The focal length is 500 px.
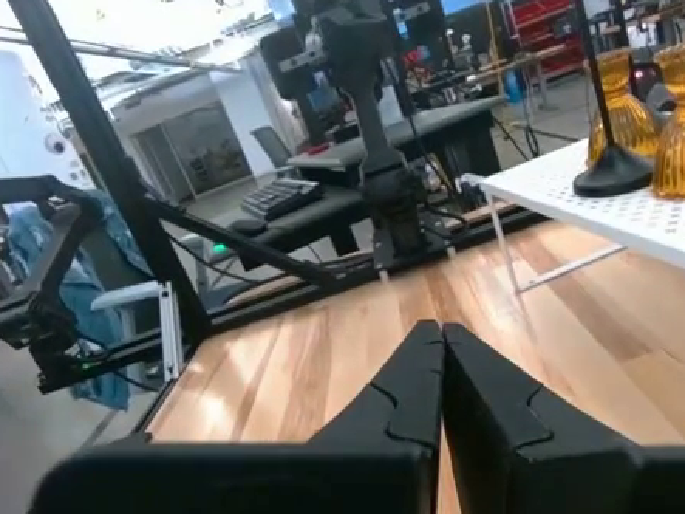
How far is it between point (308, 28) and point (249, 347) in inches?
16.71

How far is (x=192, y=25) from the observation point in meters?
4.571

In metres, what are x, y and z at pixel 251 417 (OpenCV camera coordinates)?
(-0.095, 0.170, 0.545)

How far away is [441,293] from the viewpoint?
0.644 metres

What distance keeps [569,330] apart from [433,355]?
429 millimetres

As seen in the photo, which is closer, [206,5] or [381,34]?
[381,34]

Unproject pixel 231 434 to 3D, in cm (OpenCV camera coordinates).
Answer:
(-11.3, 18.2, 52.8)

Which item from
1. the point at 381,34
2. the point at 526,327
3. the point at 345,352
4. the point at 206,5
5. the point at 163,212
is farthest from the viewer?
the point at 206,5

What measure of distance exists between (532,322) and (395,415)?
47.5 cm

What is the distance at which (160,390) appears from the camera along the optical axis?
27.63 inches

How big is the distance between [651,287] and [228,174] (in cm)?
461.3

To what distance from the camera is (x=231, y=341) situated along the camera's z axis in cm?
77.2

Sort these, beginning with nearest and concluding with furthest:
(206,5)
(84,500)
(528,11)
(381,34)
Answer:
(84,500)
(381,34)
(206,5)
(528,11)

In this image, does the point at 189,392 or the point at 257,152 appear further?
the point at 257,152

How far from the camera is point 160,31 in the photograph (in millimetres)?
4535

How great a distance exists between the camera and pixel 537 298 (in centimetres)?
53.9

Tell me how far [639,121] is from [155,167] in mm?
4761

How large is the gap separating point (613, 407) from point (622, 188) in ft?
0.532

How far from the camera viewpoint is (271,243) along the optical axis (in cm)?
106.2

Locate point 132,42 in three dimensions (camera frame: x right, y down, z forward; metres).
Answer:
(-1.800, -1.850, 4.511)

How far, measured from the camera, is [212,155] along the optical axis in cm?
475.7

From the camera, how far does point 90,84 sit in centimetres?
72.7

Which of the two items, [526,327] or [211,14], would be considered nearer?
[526,327]
